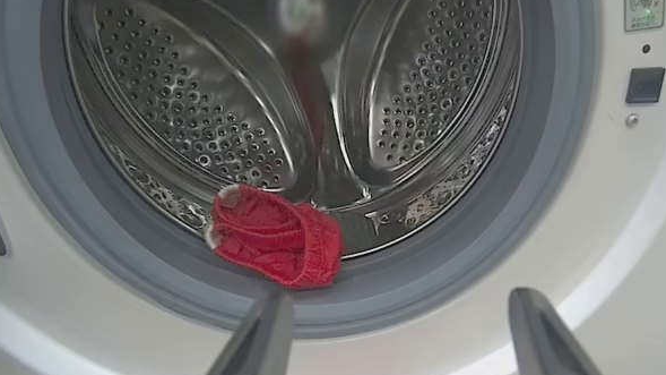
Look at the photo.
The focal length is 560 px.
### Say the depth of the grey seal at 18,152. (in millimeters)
287mm.

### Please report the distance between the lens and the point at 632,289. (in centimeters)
34.0cm.

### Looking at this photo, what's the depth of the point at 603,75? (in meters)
0.293m.

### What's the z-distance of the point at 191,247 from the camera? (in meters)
0.366m.

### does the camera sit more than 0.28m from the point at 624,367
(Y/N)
Y.

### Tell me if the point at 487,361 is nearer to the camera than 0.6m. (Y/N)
Y.

